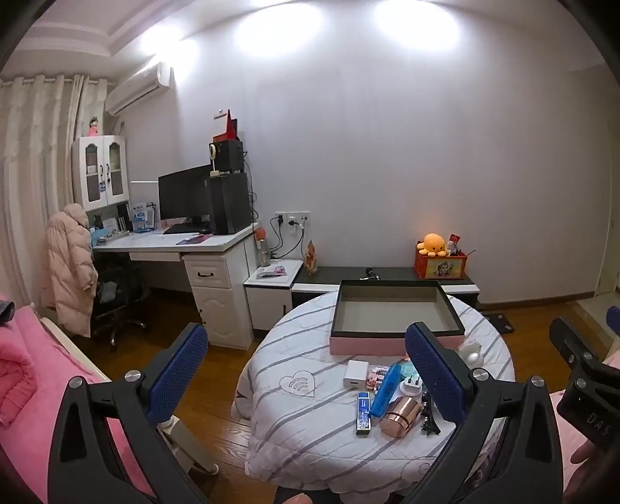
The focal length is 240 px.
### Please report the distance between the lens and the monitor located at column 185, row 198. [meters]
1.581 meters.

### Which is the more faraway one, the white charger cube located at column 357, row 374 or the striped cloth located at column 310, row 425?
The white charger cube.

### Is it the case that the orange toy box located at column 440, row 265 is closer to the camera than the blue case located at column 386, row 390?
No.

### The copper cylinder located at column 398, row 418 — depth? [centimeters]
25.6 centimeters.

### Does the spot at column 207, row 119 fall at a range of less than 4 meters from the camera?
Yes.

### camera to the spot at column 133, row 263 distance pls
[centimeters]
162.5 centimeters.

